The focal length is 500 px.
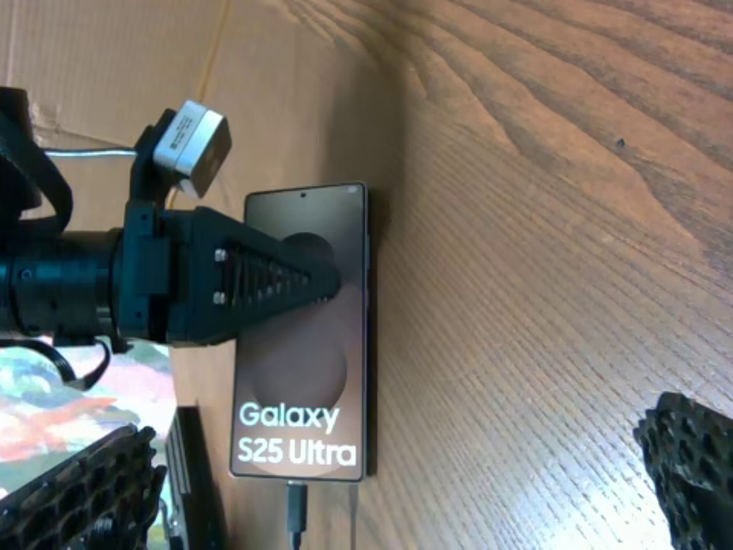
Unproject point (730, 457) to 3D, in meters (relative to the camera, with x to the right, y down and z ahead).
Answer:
(0.054, 0.027, 0.071)

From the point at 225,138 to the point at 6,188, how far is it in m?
0.109

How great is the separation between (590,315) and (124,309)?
18.8 centimetres

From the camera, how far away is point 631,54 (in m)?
0.158

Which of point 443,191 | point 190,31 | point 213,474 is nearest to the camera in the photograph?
point 443,191

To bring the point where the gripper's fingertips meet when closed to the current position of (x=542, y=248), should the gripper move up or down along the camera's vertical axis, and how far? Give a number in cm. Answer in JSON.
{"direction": "up", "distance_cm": 4.4}

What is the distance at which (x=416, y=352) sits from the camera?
0.765ft

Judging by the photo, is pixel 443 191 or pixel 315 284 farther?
pixel 315 284

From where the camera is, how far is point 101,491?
83 millimetres

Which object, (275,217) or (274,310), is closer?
(274,310)

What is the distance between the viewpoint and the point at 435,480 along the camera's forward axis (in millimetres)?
212

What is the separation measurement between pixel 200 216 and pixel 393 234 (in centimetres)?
9.6

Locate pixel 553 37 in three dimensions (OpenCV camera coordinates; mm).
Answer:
(71, -91, 185)

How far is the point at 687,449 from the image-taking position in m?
0.076

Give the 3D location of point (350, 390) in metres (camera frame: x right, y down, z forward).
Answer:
(-0.008, 0.058, 0.252)

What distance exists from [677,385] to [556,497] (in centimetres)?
5.6

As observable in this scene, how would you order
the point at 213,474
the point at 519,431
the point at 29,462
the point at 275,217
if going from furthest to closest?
the point at 29,462, the point at 213,474, the point at 275,217, the point at 519,431

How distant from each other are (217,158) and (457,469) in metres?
0.212

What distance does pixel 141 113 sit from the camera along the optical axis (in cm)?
67.6

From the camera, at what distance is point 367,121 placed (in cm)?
29.9

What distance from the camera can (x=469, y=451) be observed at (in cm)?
19.8

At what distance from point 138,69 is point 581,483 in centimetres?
69.5

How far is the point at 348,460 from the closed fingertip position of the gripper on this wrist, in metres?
0.163

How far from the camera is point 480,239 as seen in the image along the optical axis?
206mm

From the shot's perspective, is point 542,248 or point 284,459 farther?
point 284,459

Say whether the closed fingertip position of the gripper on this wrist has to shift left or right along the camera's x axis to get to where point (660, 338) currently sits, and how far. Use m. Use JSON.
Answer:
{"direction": "right", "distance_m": 0.083}

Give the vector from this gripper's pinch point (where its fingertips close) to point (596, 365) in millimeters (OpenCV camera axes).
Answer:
(71, -5, 61)
